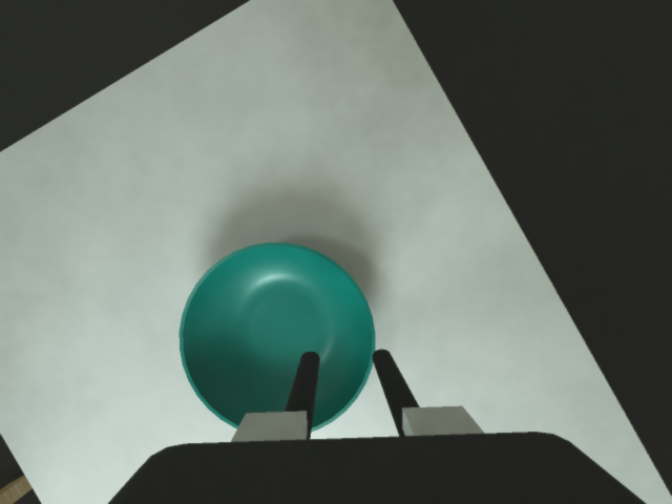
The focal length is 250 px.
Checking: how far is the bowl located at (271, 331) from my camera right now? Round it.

23 cm

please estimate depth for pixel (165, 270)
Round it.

24 cm

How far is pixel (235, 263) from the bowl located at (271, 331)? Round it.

7 cm

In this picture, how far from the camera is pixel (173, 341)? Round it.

24 cm

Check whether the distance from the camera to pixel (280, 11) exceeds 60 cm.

no

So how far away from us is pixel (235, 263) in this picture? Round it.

21 cm

